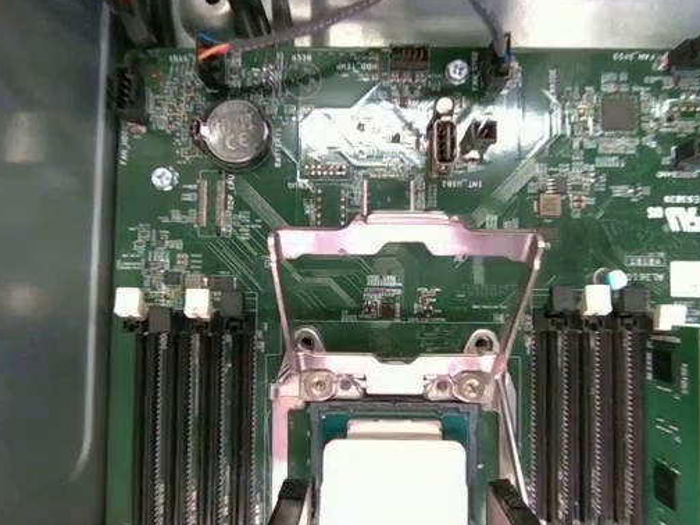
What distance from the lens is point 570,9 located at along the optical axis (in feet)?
0.632

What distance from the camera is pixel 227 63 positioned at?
7.14 inches

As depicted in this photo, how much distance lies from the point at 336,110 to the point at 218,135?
0.126ft

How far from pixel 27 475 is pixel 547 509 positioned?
14.7 cm

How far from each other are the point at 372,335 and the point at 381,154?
58 mm

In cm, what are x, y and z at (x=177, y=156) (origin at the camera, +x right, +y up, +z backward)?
(-5.6, 3.4, -18.0)

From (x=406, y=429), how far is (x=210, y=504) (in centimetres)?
6.6

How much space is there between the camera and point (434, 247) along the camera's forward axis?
0.174 meters

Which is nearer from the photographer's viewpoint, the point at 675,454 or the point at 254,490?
the point at 675,454

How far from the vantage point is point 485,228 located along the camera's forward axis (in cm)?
17.7

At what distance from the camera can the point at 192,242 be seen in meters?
0.178

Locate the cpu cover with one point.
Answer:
[402,239]

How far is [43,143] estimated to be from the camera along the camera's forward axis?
0.146 m

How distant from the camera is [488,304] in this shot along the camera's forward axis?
17.3 cm

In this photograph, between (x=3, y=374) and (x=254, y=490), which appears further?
(x=254, y=490)

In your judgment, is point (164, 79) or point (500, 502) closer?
point (500, 502)

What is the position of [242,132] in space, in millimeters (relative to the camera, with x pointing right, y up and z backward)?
(-34, 41, -174)

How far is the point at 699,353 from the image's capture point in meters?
0.140
